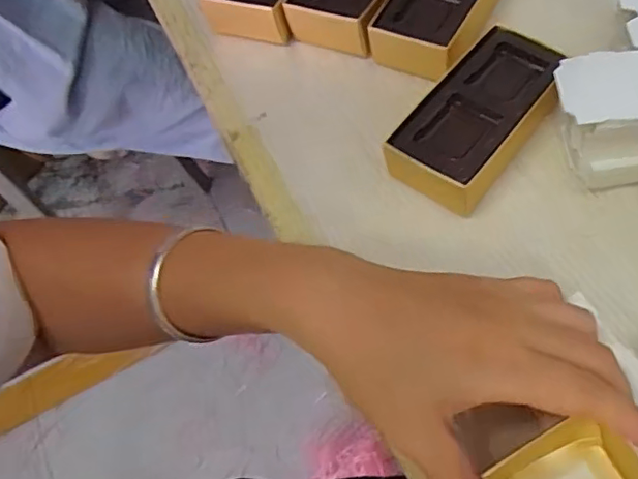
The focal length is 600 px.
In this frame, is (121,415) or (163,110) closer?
(163,110)

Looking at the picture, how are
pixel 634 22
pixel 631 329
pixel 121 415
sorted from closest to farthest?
pixel 631 329, pixel 634 22, pixel 121 415

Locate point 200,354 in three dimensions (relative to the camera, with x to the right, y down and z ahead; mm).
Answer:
(-189, 194, 1129)

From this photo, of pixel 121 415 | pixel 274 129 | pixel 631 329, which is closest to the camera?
pixel 631 329

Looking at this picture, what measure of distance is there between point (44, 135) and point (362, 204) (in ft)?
2.090

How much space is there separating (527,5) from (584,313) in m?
0.282

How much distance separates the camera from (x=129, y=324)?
1.075 feet

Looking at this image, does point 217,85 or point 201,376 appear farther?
point 201,376

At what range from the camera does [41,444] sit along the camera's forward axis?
110.5 centimetres

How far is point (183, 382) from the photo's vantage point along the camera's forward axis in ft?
3.685

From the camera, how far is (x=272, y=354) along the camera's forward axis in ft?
3.630

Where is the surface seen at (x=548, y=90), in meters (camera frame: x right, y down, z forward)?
(0.129, -0.084, 0.311)

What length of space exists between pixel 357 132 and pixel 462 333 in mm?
171

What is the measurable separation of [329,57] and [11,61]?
21.04 inches

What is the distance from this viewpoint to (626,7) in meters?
0.313

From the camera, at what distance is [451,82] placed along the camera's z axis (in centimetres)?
32.8

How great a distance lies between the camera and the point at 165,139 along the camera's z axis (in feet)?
3.045

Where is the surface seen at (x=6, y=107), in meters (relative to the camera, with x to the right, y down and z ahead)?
(-0.361, -0.165, 0.818)

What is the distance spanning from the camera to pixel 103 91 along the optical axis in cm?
82.2

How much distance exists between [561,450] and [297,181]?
0.203 metres

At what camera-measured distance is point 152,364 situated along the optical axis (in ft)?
3.734

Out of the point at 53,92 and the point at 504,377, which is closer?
the point at 504,377

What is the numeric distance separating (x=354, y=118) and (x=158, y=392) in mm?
868
